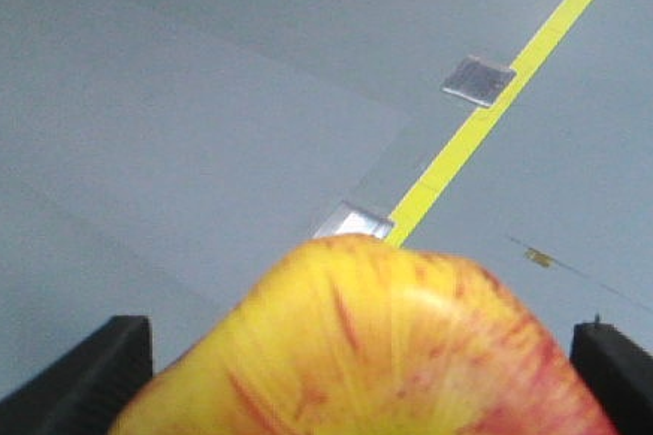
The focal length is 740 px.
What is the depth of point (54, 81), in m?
1.75
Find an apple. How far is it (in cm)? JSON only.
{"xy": [378, 414], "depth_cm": 9.3}
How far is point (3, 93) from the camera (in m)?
1.75
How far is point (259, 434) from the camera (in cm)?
9.1
